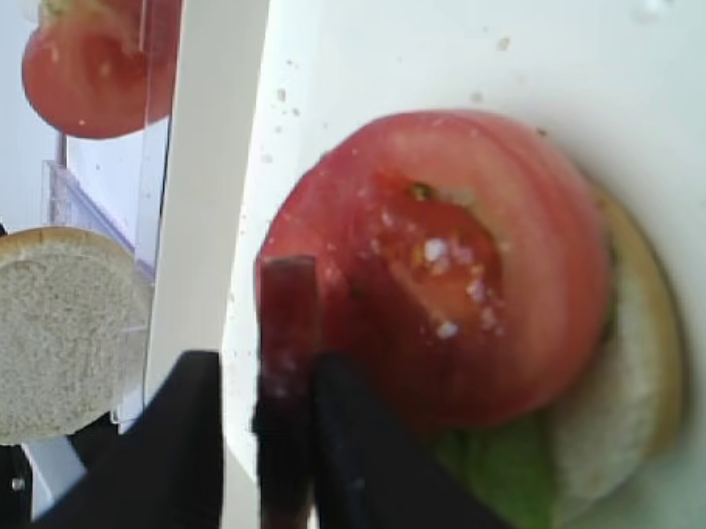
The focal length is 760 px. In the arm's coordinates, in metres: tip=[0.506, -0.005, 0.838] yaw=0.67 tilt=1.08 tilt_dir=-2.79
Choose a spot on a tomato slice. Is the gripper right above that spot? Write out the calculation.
Tomato slice: pixel (500, 264)
Going straight down, the gripper lands at: (431, 377)
Error right in the picture ≈ 0.013 m
Error up in the picture ≈ 0.023 m
Picture right, in the arm's axes = (cos(yaw), sin(yaw)) = (cos(0.67), sin(0.67)) = (0.784, 0.621)
Picture up, in the arm's axes = (-sin(yaw), cos(yaw)) = (-0.621, 0.784)
Move = error right × picture right + error up × picture up = 0.013 × (0.784, 0.621) + 0.023 × (-0.621, 0.784) = (-0.004, 0.026) m
New position = tip + move = (0.506, -0.005) + (-0.004, 0.026) = (0.502, 0.021) m
Distance to move = √((-0.004)² + 0.026²) = 0.026 m
Lined up (within 0.02 m)? 0.026 ≥ 0.02, so no
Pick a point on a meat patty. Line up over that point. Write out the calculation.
Meat patty: pixel (287, 317)
Going straight down, the gripper lands at: (431, 377)
Error right in the picture ≈ 0.009 m (measured parallel to the ground, though from here the point appears left of the landing spot)
Error up in the picture ≈ 0.017 m
Picture right, in the arm's axes = (cos(yaw), sin(yaw)) = (cos(0.67), sin(0.67)) = (0.784, 0.621)
Picture up, in the arm's axes = (-sin(yaw), cos(yaw)) = (-0.621, 0.784)
Move = error right × picture right + error up × picture up = 0.009 × (0.784, 0.621) + 0.017 × (-0.621, 0.784) = (-0.004, 0.019) m
New position = tip + move = (0.506, -0.005) + (-0.004, 0.019) = (0.502, 0.014) m
Distance to move = √((-0.004)² + 0.019²) = 0.019 m
Lined up to begin with (within 0.02 m)? 0.019 < 0.02, so yes
